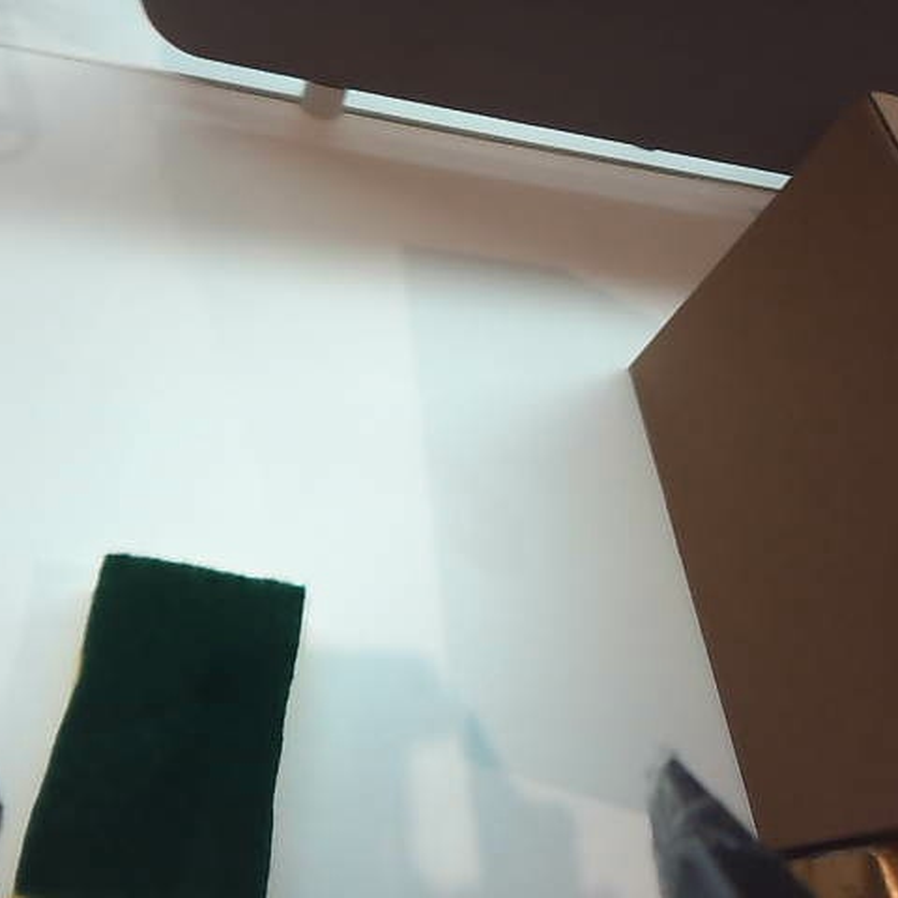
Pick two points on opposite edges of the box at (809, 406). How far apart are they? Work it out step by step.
Physical size ≈ 25.7 cm
Edges: (809, 156), (809, 844)
Size in pixels = 844 - 156 = 688 px
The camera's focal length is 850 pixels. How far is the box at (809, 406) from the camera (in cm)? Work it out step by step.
Distance from the camera = focal length × physical size / size in pixels = 850 × 25.7 / 688 = 31.8 cm
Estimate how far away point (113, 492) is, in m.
0.33
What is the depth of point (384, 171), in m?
0.48
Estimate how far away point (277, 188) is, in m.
0.44
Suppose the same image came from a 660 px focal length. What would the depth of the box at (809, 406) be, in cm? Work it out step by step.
Distance from the camera = focal length × physical size / size in pixels = 660 × 25.7 / 688 = 24.7 cm
